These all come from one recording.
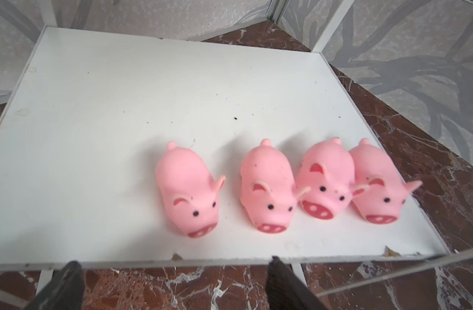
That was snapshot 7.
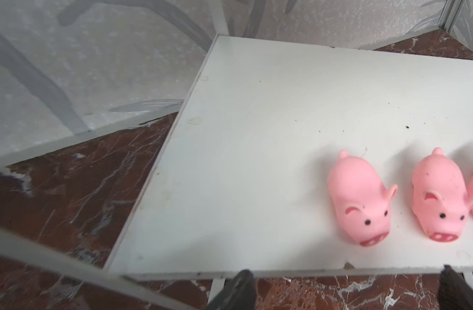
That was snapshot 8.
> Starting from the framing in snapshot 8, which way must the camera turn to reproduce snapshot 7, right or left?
right
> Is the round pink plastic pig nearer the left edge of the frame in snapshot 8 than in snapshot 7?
no
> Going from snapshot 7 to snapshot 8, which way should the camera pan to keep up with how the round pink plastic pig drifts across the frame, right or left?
right
